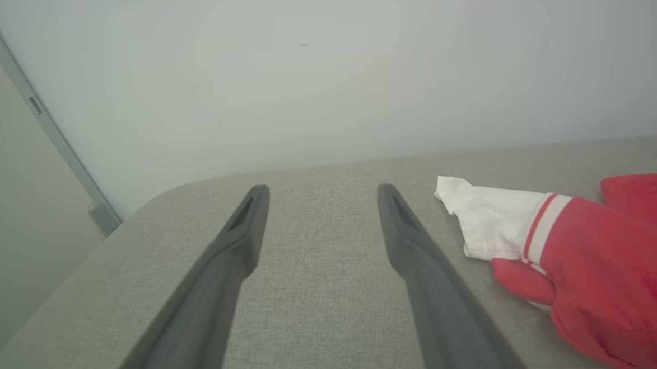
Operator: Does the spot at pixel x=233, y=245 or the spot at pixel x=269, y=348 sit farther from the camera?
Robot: My answer is the spot at pixel x=269, y=348.
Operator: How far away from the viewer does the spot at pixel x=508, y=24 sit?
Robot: 42.8 cm.
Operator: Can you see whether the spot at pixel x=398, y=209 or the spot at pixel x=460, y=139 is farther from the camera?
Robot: The spot at pixel x=460, y=139 is farther.
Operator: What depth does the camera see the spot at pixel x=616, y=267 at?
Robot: That's 14.7 cm.
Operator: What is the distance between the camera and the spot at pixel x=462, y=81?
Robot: The depth is 48.5 cm.
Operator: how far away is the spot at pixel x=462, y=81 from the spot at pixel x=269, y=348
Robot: Estimated: 50.8 cm.
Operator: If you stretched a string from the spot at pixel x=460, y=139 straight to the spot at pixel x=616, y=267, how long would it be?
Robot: Around 43.5 cm, point to point.
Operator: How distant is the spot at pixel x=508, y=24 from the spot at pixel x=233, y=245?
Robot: About 55.5 cm apart.
